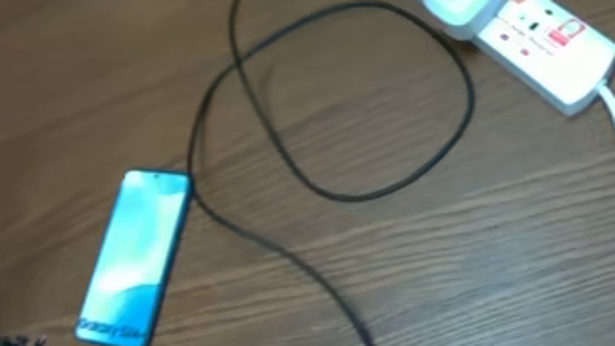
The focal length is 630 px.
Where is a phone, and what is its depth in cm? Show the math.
Position in the image: (125, 296)
Edge pixels: (110, 344), (162, 171)
Size in pixels = sqrt((162 - 110)^2 + (344 - 171)^2) = 181 px
Physical size: about 15.6 cm
Distance from the camera = focal length * physical size / size in pixels = 630 * 15.6 / 181 = 54.3 cm
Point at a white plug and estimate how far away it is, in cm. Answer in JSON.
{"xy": [462, 0], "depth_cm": 49.5}
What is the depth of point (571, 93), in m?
0.473
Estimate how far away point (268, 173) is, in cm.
55.3
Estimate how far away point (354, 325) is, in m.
0.478
